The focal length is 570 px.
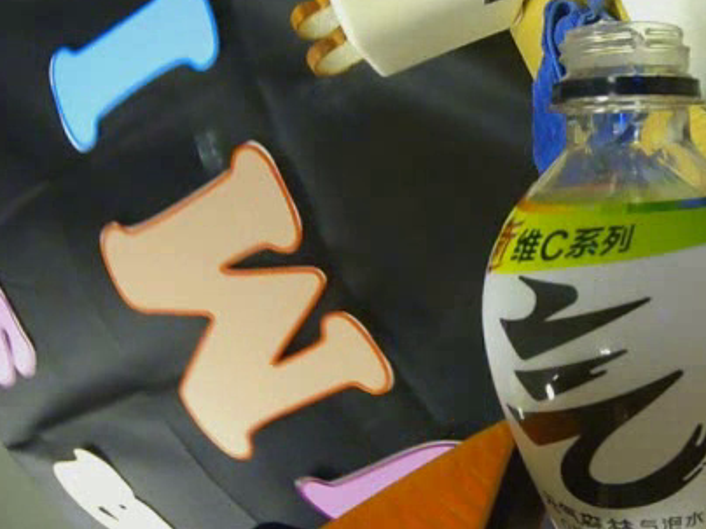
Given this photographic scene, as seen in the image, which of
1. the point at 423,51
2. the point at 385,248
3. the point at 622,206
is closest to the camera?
the point at 622,206

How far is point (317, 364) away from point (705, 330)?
2.043 ft

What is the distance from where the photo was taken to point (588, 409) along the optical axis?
79 millimetres

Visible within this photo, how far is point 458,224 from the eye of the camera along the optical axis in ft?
2.000

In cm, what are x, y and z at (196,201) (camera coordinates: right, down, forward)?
(-20.0, -7.6, 67.4)

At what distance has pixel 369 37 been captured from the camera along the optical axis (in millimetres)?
369

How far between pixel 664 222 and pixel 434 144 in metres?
0.547

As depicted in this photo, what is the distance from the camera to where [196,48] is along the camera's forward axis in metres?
0.651

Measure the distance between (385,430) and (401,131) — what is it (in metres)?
0.402

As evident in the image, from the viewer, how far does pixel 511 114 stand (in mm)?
577

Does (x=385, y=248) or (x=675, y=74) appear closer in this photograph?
(x=675, y=74)

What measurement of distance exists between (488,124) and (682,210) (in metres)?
0.544

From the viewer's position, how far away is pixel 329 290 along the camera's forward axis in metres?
0.652

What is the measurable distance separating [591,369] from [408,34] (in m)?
0.377

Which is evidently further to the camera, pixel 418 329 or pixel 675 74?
pixel 418 329

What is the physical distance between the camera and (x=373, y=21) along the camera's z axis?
35.2 centimetres

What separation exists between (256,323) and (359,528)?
59.6 cm

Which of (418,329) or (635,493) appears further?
(418,329)

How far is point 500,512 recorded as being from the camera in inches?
3.72

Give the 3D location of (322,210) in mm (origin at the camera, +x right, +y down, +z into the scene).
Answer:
(-36, -66, 638)

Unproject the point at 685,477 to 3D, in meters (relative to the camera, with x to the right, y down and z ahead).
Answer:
(0.051, 0.044, 0.077)

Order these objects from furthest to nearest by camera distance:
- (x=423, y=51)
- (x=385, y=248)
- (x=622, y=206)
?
(x=385, y=248) > (x=423, y=51) > (x=622, y=206)

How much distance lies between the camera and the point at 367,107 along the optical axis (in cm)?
61.1
